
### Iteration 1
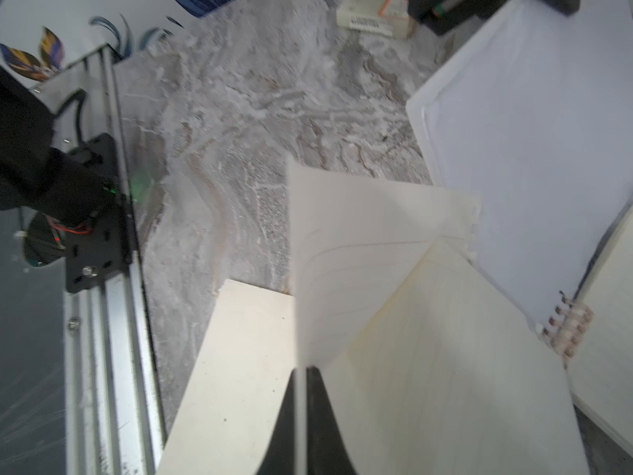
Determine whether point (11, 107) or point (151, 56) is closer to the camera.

Point (11, 107).

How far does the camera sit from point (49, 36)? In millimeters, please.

About 393 mm.

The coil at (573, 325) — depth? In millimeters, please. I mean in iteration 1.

About 202 mm.


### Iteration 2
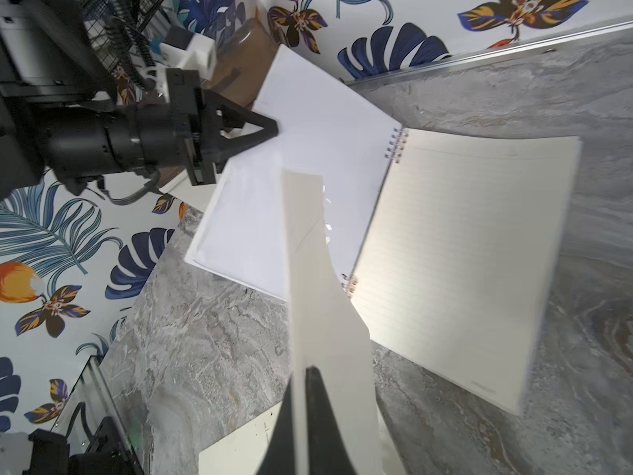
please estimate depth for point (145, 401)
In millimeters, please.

About 469 mm.

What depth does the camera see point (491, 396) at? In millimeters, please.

About 239 mm.

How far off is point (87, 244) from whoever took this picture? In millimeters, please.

About 585 mm.

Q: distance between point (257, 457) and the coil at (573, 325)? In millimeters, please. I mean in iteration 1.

About 254 mm.

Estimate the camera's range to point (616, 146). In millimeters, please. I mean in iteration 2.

About 270 mm.

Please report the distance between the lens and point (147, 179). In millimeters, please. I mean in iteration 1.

About 321 mm.

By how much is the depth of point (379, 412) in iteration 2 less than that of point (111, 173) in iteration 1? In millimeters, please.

46 mm.

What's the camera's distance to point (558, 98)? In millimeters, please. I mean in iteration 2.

About 318 mm.

